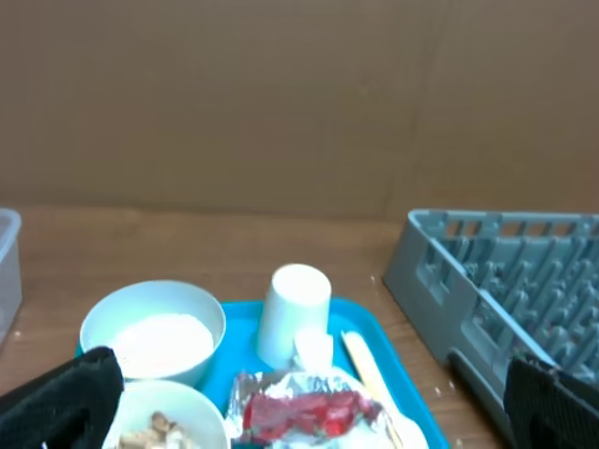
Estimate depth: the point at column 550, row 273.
The camera is 0.623 m from the point at column 550, row 273.

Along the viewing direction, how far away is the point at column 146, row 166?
Maybe 0.597 m.

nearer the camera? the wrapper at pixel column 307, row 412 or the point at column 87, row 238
Looks like the wrapper at pixel column 307, row 412.

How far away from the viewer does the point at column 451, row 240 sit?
That's 0.555 m.

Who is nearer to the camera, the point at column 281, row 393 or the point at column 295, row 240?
The point at column 281, row 393 is nearer the lens.

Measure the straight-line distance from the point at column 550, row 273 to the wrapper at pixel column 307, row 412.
That's roughly 0.516 m.

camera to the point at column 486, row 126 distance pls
Looks like 0.675 m.

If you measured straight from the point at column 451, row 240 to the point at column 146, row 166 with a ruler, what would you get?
Estimated: 0.447 m.

